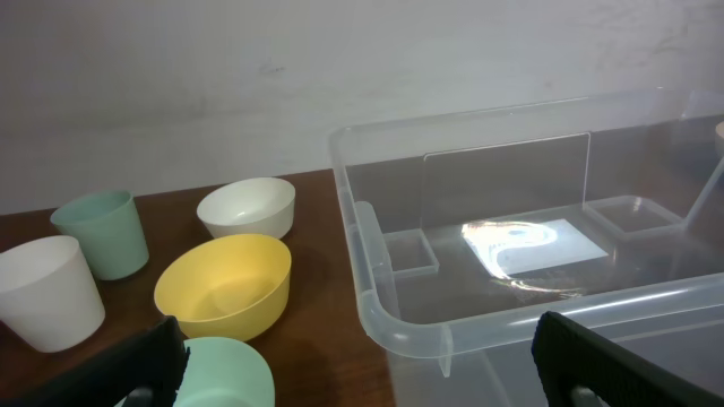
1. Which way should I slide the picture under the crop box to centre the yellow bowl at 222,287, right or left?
right
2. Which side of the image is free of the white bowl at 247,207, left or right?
right
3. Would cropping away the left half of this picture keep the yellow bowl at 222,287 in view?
no
